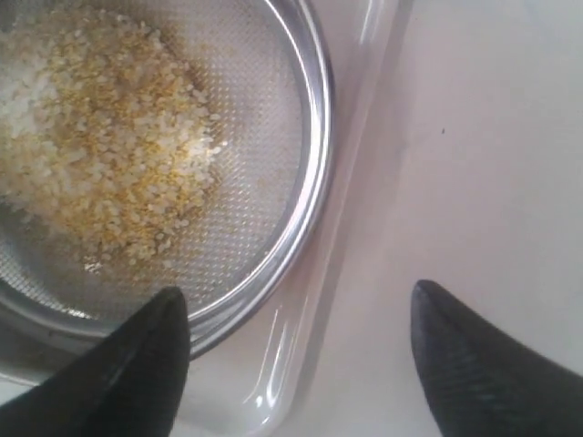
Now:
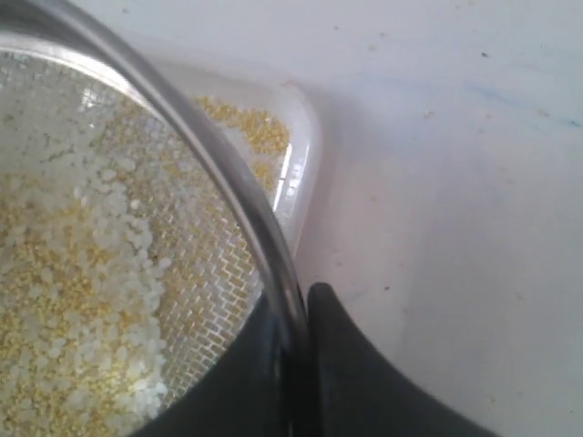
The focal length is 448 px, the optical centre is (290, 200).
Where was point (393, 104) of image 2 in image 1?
out of view
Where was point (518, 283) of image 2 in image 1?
[579, 106]
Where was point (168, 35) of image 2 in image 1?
out of view
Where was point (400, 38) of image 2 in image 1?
out of view
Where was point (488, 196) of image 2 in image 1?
[546, 23]
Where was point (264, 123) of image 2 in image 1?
out of view
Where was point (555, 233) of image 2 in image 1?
out of view
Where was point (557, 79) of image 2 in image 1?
out of view
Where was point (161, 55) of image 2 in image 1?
out of view
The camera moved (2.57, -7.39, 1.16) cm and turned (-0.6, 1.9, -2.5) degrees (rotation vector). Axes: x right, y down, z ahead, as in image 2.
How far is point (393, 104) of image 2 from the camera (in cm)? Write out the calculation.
In image 1: out of view, so can't triangulate
Estimated depth ≈ 19.4 cm
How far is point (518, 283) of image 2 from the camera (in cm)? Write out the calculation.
In image 1: (579, 106)
Lens distortion: small
With the camera's turn undone = (579, 106) rotated by (0.6, -1.9, 2.5) degrees = (563, 115)
Parallax in y = 115 - 283 = -168 px
Pixels from centre = 115 - 200 = -85 px
Depth = (focal length × move down - pixels from centre × move ahead) / parallax = (448 × (-7.39) - (-85) × 1.16) / (-168) = (-3310.72 - (-98.6)) / (-168) = -3212.12 / (-168) = 19.1 cm
